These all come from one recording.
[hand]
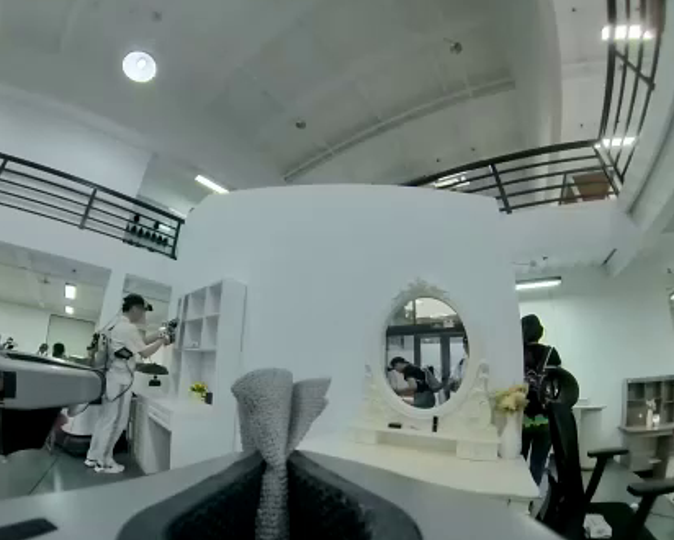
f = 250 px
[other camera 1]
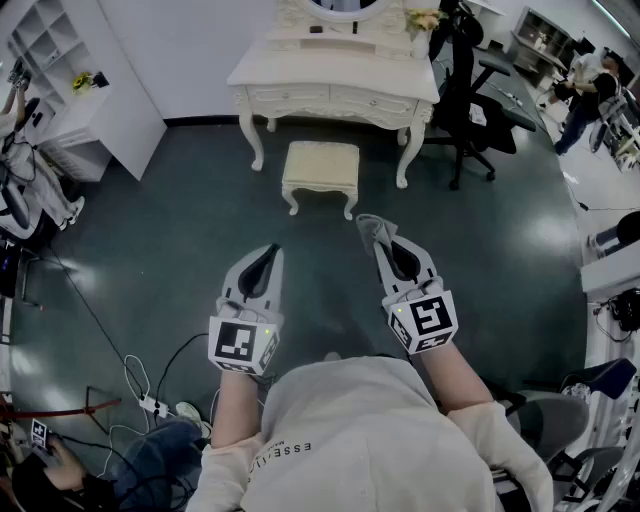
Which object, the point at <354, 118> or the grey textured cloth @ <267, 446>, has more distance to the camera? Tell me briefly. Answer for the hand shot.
the point at <354, 118>
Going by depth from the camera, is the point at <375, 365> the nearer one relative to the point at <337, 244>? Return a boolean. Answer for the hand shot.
true
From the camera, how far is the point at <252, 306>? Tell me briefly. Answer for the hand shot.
1.98 m.
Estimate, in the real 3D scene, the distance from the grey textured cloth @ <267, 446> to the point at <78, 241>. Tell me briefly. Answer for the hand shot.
~4.03 m
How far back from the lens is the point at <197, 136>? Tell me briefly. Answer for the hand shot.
Somewhere near 4.16 m.
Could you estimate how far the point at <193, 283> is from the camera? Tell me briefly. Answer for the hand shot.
Somewhere near 2.74 m.
